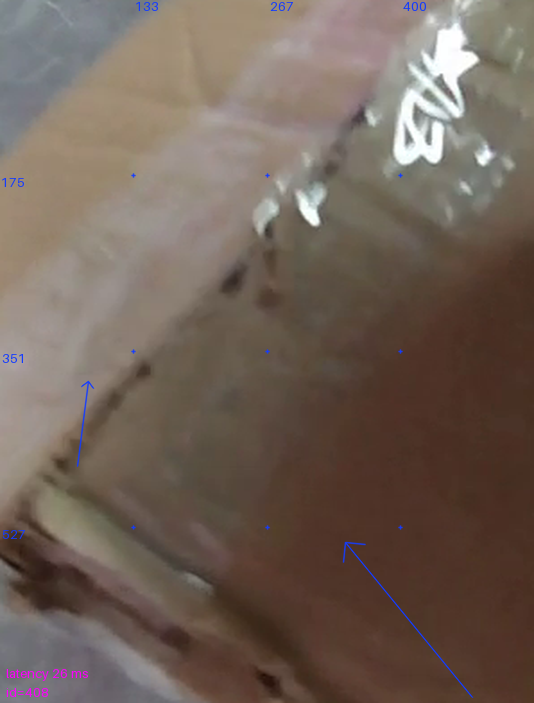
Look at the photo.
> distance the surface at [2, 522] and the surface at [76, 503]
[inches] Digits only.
0.4
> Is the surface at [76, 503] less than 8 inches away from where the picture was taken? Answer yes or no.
Yes.
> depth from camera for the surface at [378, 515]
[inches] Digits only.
3.5
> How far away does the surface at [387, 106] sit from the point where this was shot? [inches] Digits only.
4.3
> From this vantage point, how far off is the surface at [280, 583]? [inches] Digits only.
3.3
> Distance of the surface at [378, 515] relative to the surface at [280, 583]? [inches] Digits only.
0.6
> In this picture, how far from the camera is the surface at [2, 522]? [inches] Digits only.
3.3
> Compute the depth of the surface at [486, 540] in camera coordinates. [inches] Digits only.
3.5
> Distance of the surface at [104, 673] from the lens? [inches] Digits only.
9.7
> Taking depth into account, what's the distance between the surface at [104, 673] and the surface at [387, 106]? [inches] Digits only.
8.6
